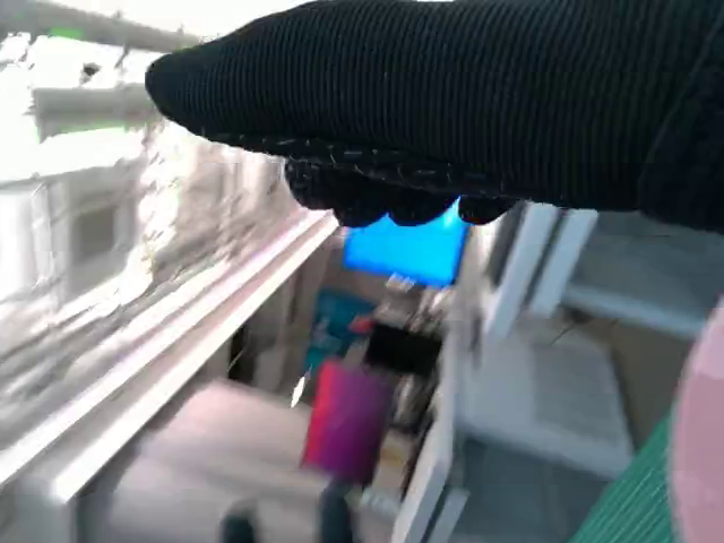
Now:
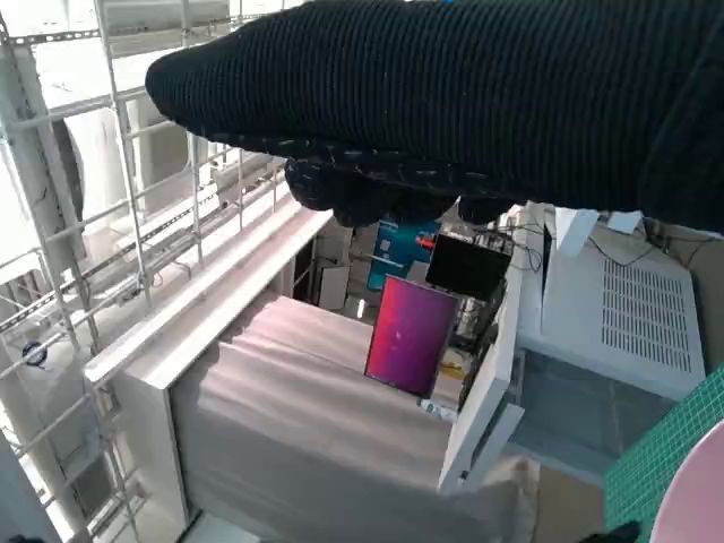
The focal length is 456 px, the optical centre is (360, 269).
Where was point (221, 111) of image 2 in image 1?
on the gripper
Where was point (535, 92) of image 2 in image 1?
on the gripper
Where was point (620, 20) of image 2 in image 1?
on the gripper
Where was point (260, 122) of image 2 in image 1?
on the gripper
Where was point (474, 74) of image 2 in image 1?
on the gripper
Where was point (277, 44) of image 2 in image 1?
on the gripper
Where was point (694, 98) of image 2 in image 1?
on the gripper
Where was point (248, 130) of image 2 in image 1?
on the gripper
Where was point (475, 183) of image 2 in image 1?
on the gripper
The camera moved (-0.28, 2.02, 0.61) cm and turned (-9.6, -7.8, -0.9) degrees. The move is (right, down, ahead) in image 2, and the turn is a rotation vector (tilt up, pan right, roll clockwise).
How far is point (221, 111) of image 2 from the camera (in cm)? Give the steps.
Match in image 1: it moves with the camera, so can't triangulate
Estimated depth ≈ 8.0 cm
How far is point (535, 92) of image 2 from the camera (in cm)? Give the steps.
Match in image 1: it moves with the camera, so can't triangulate
Estimated depth ≈ 6.2 cm
